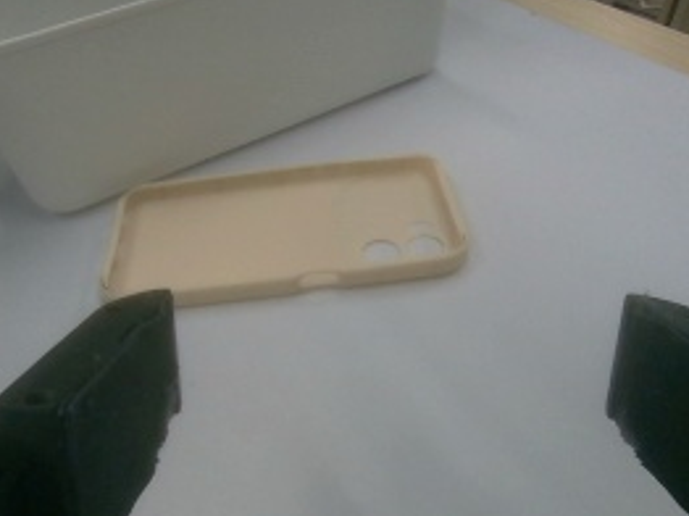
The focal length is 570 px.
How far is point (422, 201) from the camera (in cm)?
29.3
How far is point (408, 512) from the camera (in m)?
0.19
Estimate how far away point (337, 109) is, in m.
0.36
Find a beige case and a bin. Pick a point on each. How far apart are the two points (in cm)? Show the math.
Beige case: at (285, 235), depth ≈ 28.1 cm
Bin: at (180, 72), depth ≈ 28.0 cm
Offset in the image plane ≈ 9.6 cm
Depth offset = 28.1 − 28.0 = 0.1 cm
Straight-line distance = √(offset in the image plane² + depth offset²) = √(9.6² + 0.1²) = 9.6 cm
